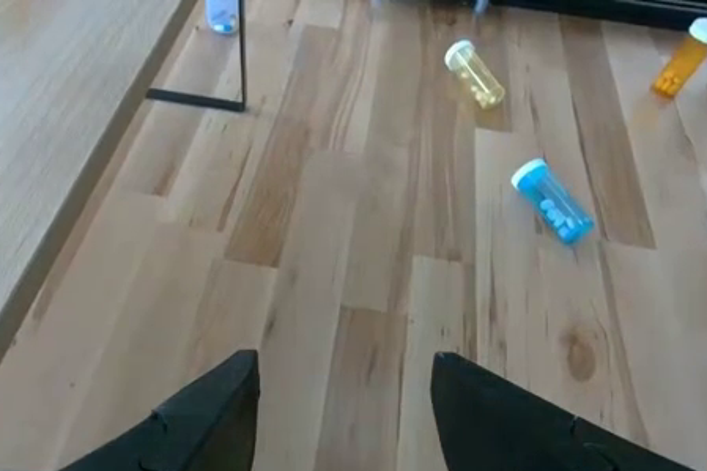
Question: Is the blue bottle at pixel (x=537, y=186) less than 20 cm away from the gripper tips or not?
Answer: nope

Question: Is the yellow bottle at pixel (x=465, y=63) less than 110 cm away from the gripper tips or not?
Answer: yep

